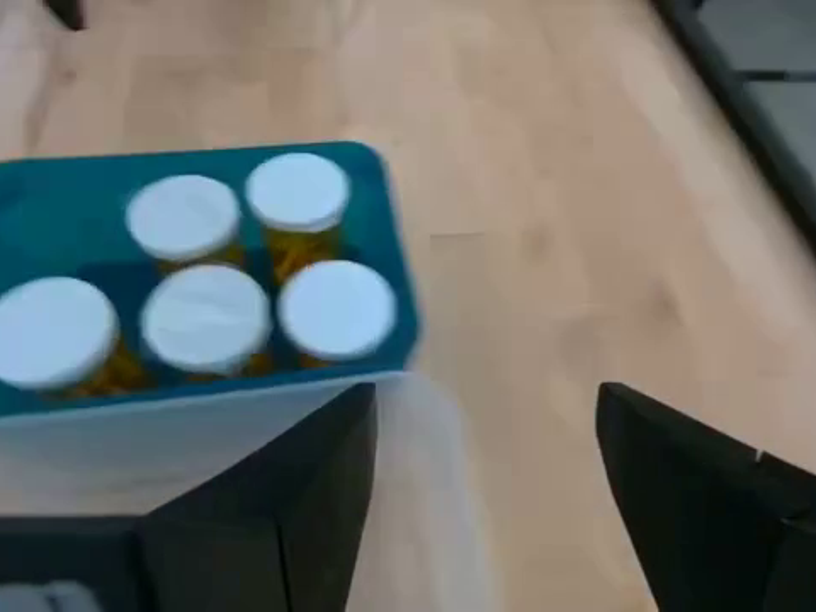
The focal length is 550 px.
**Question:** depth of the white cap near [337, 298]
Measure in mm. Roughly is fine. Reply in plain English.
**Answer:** The camera is 223 millimetres from the white cap near [337, 298].

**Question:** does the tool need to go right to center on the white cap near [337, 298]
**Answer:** no

